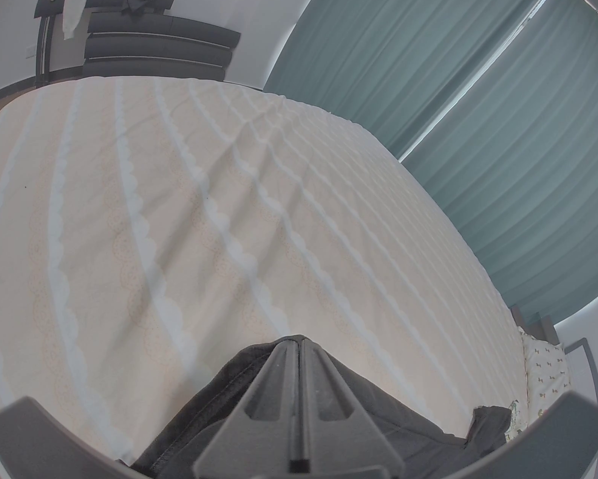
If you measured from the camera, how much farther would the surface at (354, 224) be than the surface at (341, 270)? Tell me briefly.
Roughly 8.0 cm farther from the camera.
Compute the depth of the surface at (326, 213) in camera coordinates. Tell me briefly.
29.0 cm from the camera.
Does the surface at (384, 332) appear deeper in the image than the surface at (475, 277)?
No.
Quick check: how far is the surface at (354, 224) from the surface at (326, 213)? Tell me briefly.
Approximately 5.9 cm.
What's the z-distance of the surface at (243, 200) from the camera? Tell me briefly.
Looks like 21.9 cm.
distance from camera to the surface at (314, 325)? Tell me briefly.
17.5 cm from the camera.
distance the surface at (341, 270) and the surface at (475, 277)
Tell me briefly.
About 75.3 cm apart.
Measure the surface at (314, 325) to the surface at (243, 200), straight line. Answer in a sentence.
It comes to 15.4 cm.
